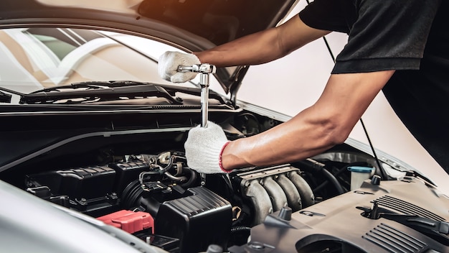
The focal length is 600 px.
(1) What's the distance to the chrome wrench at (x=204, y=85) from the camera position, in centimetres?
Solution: 130.5 cm
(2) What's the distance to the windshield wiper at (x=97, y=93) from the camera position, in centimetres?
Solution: 148.7 cm
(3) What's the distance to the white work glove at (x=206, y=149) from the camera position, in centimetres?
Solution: 124.4 cm
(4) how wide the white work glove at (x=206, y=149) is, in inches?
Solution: 4.2 in
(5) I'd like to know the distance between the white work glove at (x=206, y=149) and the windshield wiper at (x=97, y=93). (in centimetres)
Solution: 39.3 cm
